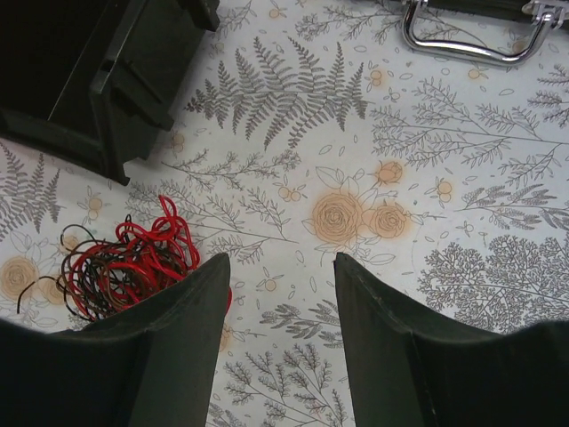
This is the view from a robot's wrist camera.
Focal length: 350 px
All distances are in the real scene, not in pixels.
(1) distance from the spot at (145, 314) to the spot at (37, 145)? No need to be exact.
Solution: Close to 23 centimetres.
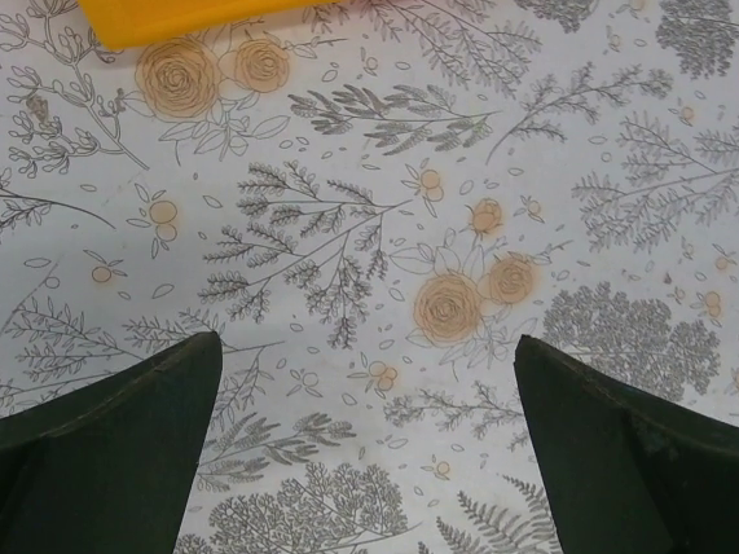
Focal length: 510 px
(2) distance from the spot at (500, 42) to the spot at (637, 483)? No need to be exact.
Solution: Close to 26 centimetres.
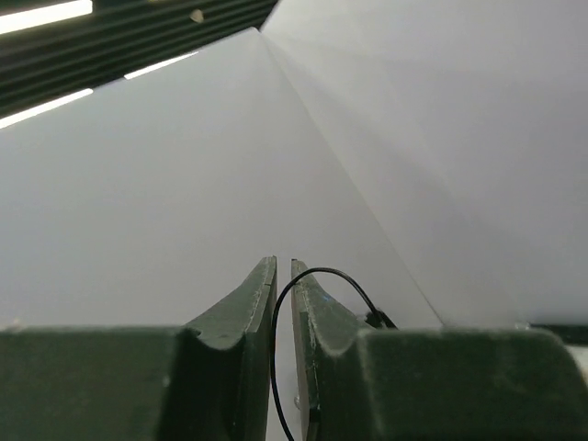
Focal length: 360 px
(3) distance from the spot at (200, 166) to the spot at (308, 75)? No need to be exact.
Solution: Close to 34 centimetres.
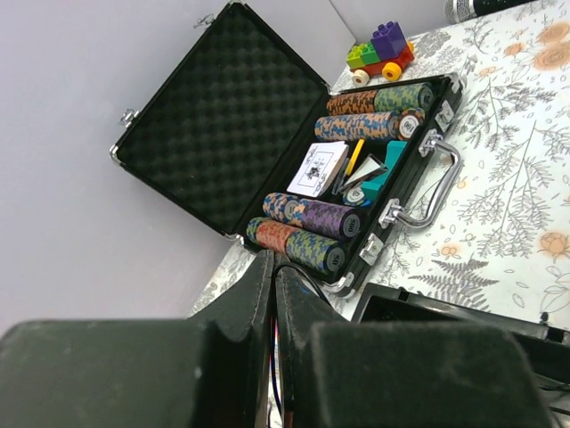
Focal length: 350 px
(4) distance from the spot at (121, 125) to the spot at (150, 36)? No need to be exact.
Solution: Close to 13 centimetres.
